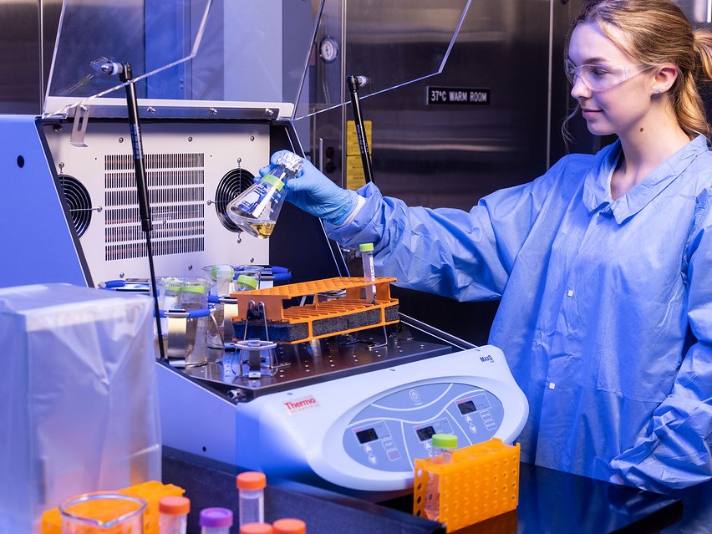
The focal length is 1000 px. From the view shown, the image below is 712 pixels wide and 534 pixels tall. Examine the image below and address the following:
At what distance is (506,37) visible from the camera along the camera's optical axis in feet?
11.7

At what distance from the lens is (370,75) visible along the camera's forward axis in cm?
227

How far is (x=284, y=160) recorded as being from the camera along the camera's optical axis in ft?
5.86

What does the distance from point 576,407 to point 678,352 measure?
224 mm

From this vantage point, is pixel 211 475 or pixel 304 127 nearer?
pixel 211 475

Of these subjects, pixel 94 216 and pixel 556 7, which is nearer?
pixel 94 216

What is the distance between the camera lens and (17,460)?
121 cm

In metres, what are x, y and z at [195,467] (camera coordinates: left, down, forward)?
(0.22, 0.28, 1.39)

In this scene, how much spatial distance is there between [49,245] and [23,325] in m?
0.46

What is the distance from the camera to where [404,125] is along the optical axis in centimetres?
329

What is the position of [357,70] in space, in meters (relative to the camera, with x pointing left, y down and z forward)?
(0.00, -0.44, 2.27)

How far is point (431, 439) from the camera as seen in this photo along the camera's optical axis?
1.49 metres

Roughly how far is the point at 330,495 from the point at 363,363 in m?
0.36

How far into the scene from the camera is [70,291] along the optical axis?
1.37m

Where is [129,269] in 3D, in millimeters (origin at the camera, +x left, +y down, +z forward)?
(413, 5, 1823)

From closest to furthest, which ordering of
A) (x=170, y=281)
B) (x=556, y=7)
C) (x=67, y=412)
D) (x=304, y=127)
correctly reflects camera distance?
(x=67, y=412) → (x=170, y=281) → (x=304, y=127) → (x=556, y=7)

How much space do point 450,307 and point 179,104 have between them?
187 cm

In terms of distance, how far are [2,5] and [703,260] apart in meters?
1.55

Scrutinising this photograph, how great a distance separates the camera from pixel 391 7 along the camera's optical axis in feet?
10.4

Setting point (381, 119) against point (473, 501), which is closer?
point (473, 501)

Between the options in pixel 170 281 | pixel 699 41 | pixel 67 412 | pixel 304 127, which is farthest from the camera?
pixel 304 127

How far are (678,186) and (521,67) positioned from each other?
183 centimetres

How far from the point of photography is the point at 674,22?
1962mm
